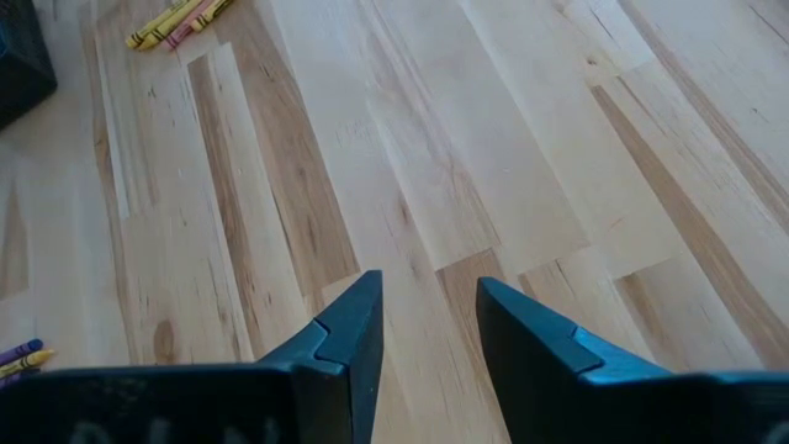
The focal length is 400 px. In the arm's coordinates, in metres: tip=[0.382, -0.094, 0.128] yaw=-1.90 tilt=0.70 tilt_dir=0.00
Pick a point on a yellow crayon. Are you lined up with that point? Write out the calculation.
Yellow crayon: at (37, 358)
Going straight down, the gripper lands at: (481, 319)
Offset right in the image ≈ -0.329 m
Offset up in the image ≈ -0.026 m
Image right, in the arm's axes = (cos(yaw), sin(yaw)) = (cos(-1.90), sin(-1.90)) = (-0.323, -0.946)
Image up, in the arm's axes = (-sin(yaw), cos(yaw)) = (0.946, -0.323)
Move = offset right × image right + offset up × image up = -0.329 × (-0.323, -0.946) + (-0.026) × (0.946, -0.323) = (0.082, 0.320) m
Goal = tip + move = (0.382, -0.094) + (0.082, 0.320) = (0.464, 0.226) m
Distance to move = √(0.082² + 0.320²) = 0.330 m
Lined up (within 0.02 m)? 0.330 ≥ 0.02, so no
